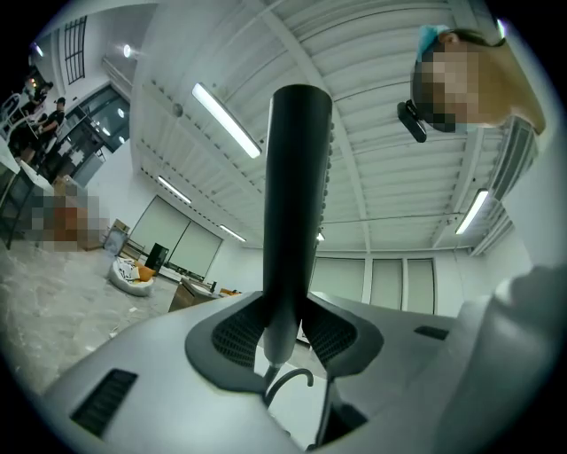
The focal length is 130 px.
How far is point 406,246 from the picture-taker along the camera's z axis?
2.86 meters

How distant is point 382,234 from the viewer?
2.83 meters

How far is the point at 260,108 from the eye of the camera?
1.37 m

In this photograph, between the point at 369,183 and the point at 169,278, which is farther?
the point at 169,278

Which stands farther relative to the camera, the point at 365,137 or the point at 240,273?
the point at 240,273

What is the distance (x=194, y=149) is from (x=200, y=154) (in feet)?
0.56

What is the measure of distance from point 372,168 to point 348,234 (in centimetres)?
204.6

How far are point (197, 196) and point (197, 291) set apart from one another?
3.05m

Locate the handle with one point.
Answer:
[294, 204]

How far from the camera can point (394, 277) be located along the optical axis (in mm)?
2802

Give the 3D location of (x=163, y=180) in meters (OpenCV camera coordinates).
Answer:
(-3.281, -1.295, 2.866)

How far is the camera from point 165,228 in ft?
13.38

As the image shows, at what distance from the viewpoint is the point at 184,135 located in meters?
1.91

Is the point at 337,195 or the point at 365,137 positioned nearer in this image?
the point at 365,137

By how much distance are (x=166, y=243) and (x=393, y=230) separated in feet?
23.31

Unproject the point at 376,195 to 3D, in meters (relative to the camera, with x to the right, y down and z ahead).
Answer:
(1.621, -0.552, 2.017)

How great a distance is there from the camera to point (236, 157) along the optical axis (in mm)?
2201

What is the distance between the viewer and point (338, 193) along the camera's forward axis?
2.29 metres
